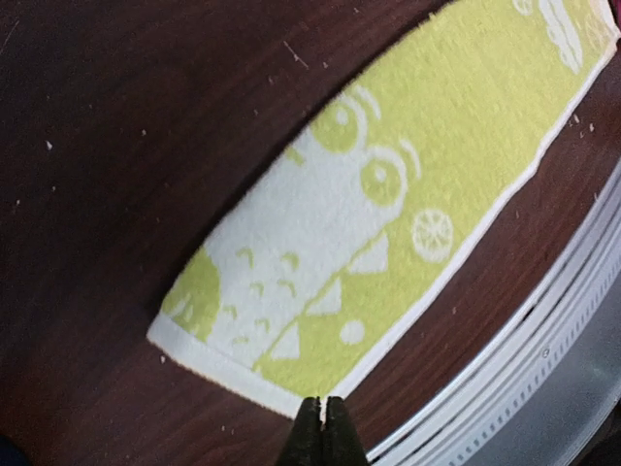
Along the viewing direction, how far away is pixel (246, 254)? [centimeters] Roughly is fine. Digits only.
16
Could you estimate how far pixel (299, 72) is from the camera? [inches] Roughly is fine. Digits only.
6
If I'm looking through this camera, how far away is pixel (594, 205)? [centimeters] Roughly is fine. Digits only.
24
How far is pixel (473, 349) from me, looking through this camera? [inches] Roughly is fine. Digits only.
9
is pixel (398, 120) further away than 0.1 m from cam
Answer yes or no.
yes
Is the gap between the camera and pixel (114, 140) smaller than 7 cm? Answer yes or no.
no
